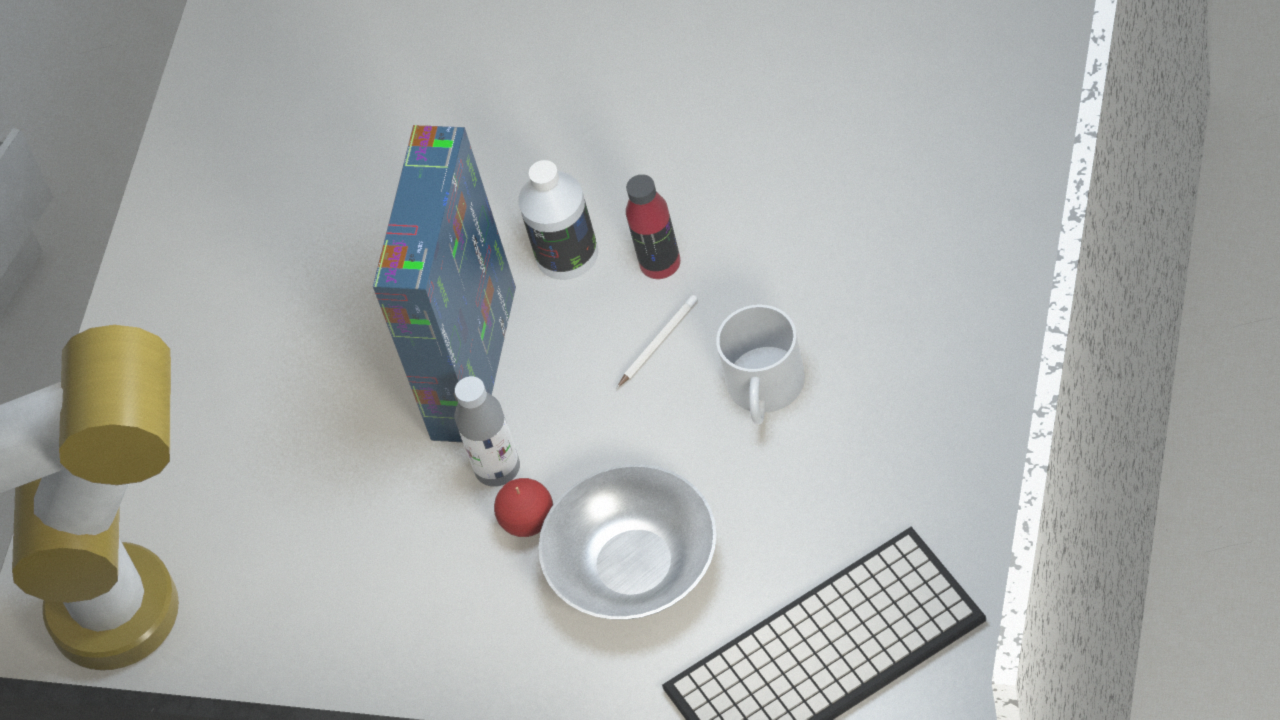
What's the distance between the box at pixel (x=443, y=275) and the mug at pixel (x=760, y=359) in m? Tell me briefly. Best guess: 0.38 metres.
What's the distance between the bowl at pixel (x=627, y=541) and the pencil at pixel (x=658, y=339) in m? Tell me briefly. Best guess: 0.25 metres.
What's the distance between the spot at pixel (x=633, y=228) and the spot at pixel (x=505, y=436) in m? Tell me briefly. Best guess: 0.27 metres.
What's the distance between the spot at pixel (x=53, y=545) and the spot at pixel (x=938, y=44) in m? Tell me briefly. Best guess: 1.14 metres.
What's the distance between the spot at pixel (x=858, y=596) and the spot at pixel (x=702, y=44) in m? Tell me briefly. Best guess: 0.75 metres.
